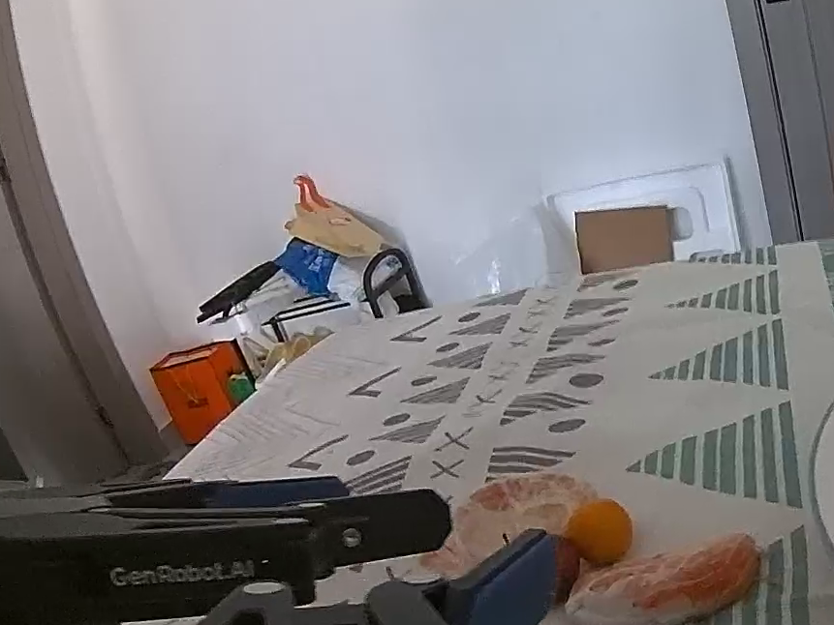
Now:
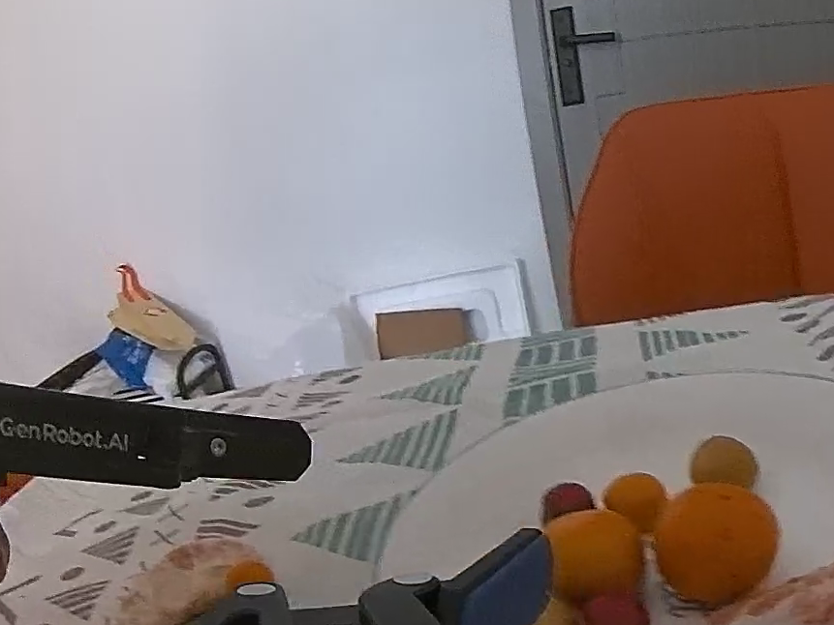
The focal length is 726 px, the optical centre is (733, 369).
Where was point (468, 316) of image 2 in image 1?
[673, 214]
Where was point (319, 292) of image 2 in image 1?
[514, 195]
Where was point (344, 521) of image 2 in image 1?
[691, 447]
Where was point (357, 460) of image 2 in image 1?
[677, 376]
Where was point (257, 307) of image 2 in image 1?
[447, 210]
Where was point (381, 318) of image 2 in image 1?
[580, 218]
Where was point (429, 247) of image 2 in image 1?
[631, 146]
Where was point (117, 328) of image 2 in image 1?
[297, 237]
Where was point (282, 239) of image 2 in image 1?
[473, 142]
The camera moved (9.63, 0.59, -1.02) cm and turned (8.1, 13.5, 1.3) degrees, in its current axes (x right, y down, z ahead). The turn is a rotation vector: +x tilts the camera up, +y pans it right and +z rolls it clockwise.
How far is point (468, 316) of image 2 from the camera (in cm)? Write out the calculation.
Same point in image 1: (673, 214)
Lens distortion: too large to triangulate
Depth by eye ≈ 169.7 cm
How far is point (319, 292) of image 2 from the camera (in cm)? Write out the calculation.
Same point in image 1: (514, 195)
Lens distortion: too large to triangulate
Depth by eye ≈ 164.3 cm
